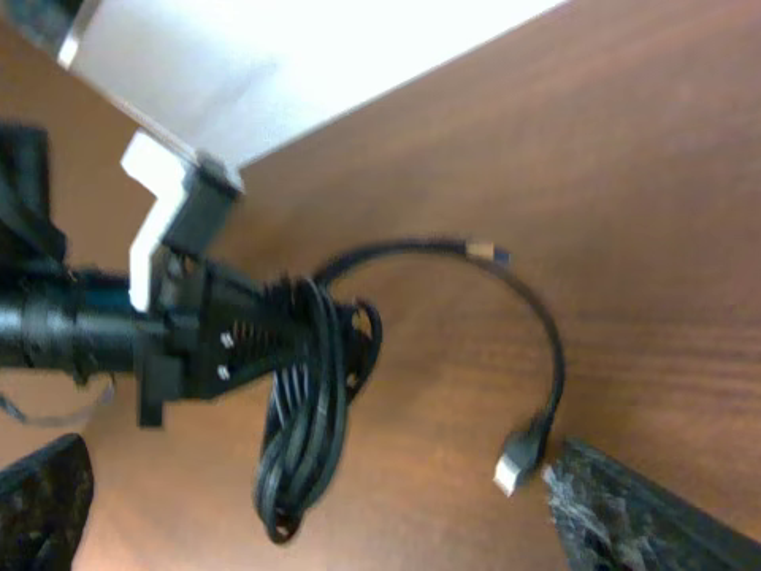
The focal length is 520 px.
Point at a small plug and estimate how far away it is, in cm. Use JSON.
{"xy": [522, 457], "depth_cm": 30.7}
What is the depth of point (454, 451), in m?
0.35
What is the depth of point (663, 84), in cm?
37.3
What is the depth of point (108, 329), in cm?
25.1
